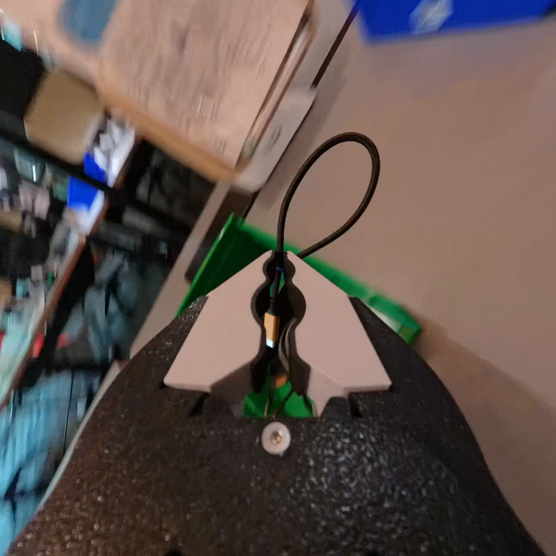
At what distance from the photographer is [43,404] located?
303.3cm

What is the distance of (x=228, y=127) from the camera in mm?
380

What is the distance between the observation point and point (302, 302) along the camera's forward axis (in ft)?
0.315

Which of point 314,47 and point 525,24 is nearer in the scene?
point 525,24

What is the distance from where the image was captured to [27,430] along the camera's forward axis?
3.102 meters

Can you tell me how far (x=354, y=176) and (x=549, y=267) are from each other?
256 mm

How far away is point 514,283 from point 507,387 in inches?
3.95

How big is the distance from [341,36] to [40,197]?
2.428 metres

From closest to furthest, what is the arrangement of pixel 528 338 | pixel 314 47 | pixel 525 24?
1. pixel 528 338
2. pixel 525 24
3. pixel 314 47

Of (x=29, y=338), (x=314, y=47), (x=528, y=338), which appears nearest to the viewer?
(x=528, y=338)

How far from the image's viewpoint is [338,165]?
402 mm

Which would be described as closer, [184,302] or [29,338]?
[184,302]

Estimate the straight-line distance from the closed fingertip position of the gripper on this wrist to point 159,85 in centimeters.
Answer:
37.2

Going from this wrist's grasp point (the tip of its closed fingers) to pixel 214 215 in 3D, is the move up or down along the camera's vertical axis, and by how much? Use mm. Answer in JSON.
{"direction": "up", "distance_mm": 144}

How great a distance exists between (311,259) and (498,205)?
21.3cm

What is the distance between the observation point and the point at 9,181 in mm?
1064

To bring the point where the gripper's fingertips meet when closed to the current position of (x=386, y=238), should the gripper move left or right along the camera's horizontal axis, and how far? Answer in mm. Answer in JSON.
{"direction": "right", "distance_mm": 149}

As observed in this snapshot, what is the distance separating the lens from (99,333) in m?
2.615

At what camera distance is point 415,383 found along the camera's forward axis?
0.213 ft

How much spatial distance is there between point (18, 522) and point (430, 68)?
4.558 meters

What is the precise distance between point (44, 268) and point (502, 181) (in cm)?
216.1

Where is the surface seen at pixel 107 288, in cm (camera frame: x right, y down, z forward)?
(-175.0, 10.9, 239.5)

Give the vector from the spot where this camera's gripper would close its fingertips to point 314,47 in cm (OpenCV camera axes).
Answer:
(8.3, -51.4, 38.2)

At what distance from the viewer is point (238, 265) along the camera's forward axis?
41.2 centimetres

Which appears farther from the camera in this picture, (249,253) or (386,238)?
(249,253)

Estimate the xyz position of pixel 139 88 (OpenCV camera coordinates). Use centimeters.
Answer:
(-20.0, -27.3, 33.6)

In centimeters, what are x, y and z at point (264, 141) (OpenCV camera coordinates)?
(-3.0, -31.0, 52.8)
